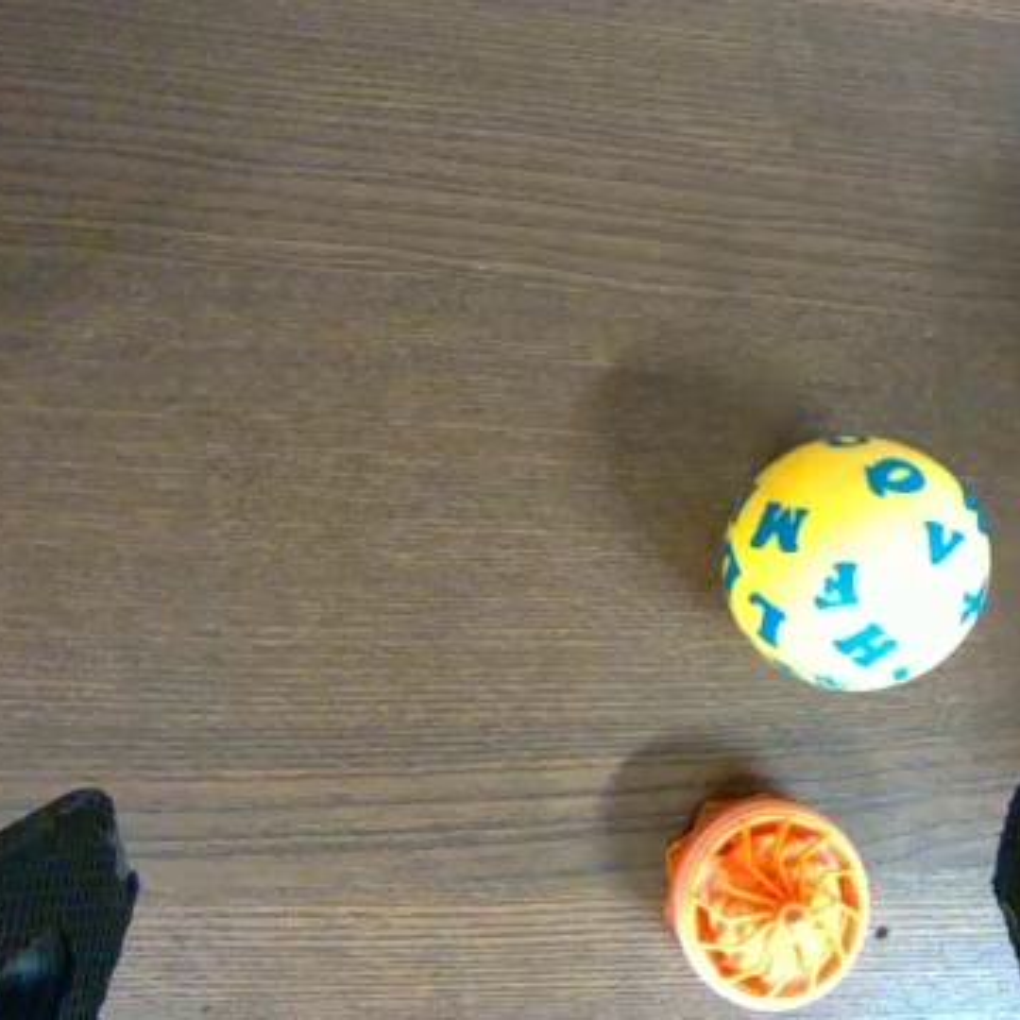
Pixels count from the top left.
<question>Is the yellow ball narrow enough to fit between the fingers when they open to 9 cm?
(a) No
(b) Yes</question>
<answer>(b)</answer>
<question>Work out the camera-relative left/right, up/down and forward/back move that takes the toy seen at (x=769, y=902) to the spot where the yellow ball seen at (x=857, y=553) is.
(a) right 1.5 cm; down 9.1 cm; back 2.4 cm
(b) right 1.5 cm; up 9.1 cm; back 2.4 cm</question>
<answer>(b)</answer>
